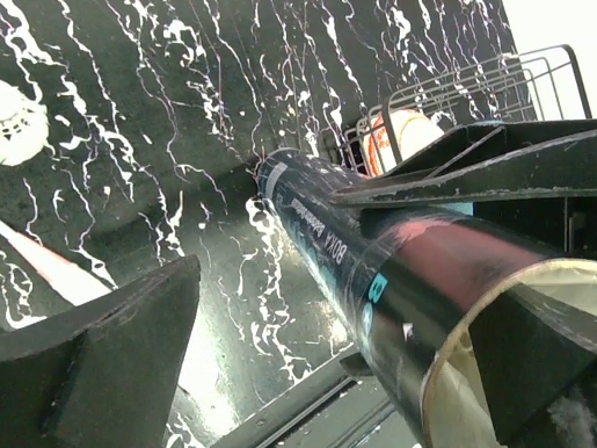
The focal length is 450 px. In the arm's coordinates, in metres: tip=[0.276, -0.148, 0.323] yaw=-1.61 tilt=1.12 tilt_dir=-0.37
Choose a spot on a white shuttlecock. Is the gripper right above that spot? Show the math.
White shuttlecock: pixel (4, 124)
Going straight down, the gripper lands at: (328, 266)
Gap right in the image: about -0.105 m
Gap up in the image: about 0.102 m
Image right, in the arm's axes = (cos(yaw), sin(yaw)) = (cos(-1.61), sin(-1.61)) = (-0.039, -0.999)
Image up, in the arm's axes = (-sin(yaw), cos(yaw)) = (0.999, -0.039)
Move = gap right * image right + gap up * image up = -0.105 * (-0.039, -0.999) + 0.102 * (0.999, -0.039) = (0.106, 0.101) m
New position = tip + move = (0.276, -0.148) + (0.106, 0.101) = (0.382, -0.047) m
Length of the move = sqrt(0.106^2 + 0.101^2) = 0.146 m
Lined up (within 0.02 m)? 0.146 >= 0.02, so no
